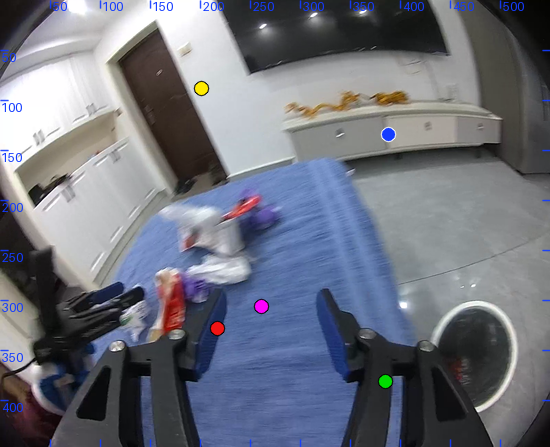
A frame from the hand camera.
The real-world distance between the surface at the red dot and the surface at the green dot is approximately 8 cm.
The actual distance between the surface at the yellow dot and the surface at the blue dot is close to 134 cm.
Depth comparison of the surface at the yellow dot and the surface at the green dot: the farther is the surface at the yellow dot.
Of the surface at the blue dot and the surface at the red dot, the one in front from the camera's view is the surface at the red dot.
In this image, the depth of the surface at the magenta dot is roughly 25 cm.
